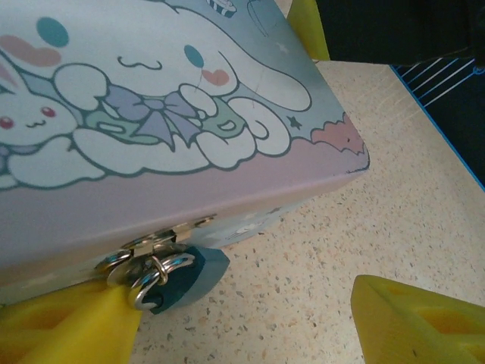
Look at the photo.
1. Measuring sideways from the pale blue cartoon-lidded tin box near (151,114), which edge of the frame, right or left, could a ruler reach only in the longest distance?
right
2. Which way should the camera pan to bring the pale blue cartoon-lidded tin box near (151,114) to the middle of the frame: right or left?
left
